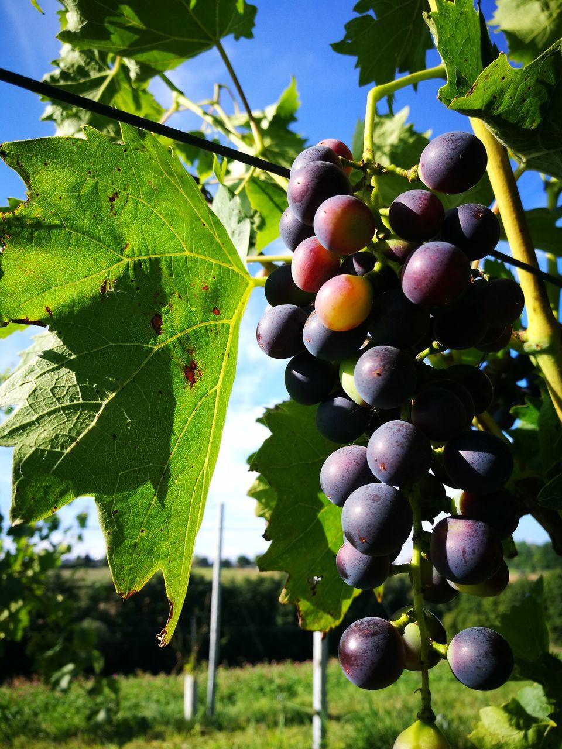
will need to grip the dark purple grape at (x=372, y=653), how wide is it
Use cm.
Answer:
1.7 centimeters
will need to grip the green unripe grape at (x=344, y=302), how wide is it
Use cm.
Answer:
1.6 centimeters
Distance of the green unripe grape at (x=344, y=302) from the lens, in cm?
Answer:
23.4 centimeters
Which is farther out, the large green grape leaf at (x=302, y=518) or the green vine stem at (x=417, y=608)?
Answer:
The large green grape leaf
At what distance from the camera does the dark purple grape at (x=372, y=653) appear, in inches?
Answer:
8.5 inches
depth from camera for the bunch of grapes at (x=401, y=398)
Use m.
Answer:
0.232 meters
